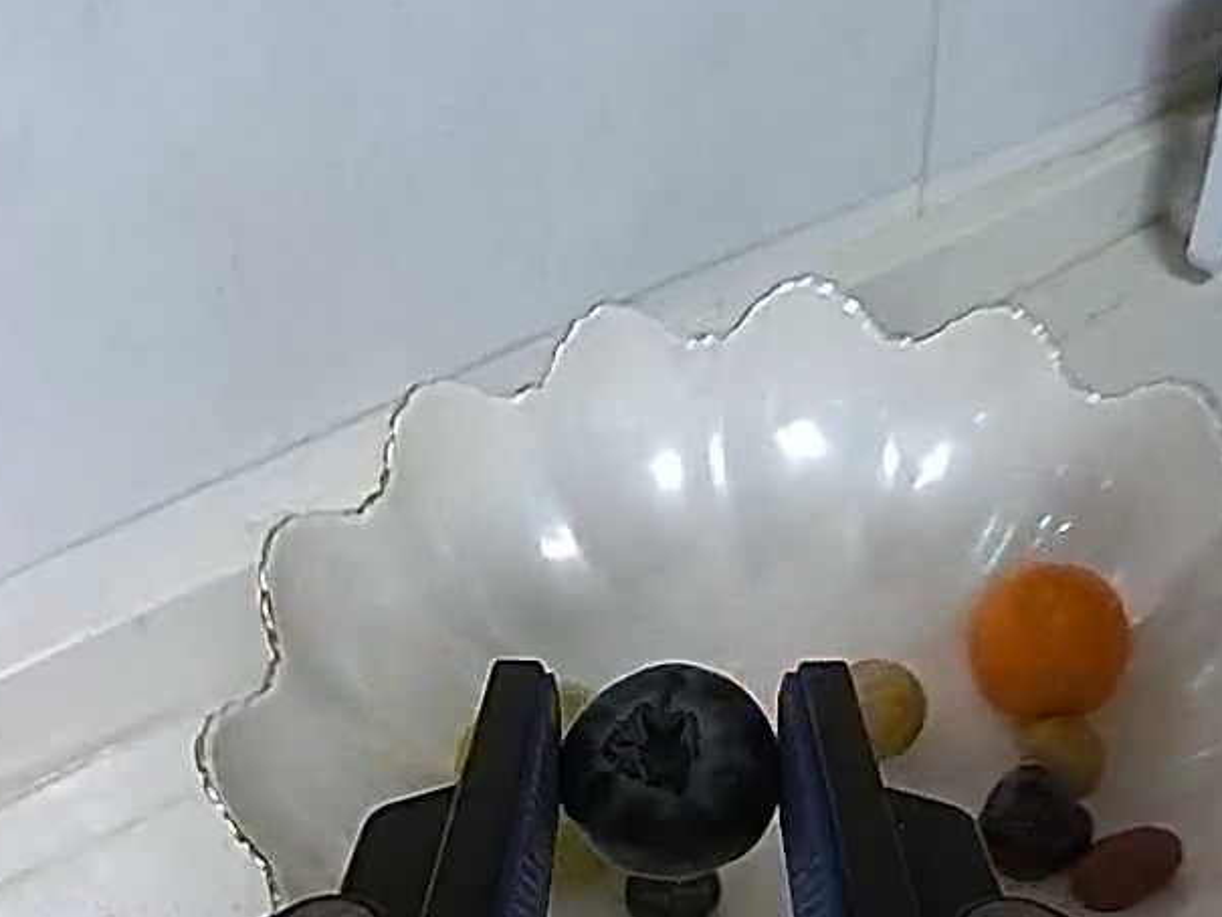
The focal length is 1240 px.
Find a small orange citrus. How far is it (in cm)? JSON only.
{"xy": [1045, 637], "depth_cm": 31.0}
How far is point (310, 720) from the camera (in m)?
0.283
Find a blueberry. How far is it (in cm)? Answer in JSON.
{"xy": [663, 764], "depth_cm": 10.8}
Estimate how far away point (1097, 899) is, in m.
0.269
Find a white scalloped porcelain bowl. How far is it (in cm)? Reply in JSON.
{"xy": [754, 501], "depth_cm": 37.6}
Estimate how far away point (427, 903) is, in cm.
8.2
